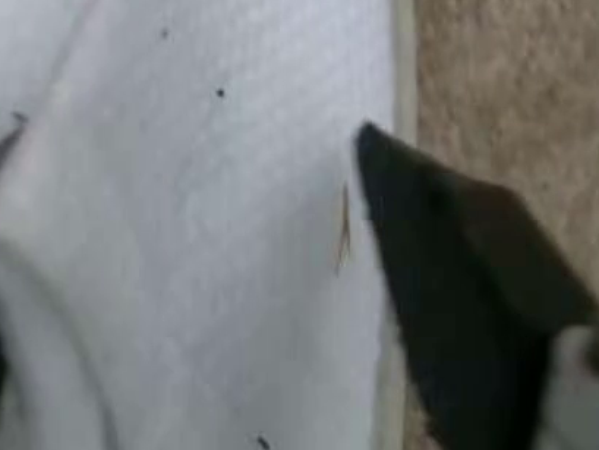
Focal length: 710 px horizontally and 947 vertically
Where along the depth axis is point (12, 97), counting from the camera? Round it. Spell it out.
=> five inches
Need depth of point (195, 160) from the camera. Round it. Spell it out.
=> five inches
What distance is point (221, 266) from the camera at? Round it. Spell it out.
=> five inches
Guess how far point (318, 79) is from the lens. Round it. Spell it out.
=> six inches
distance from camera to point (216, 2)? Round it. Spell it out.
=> five inches
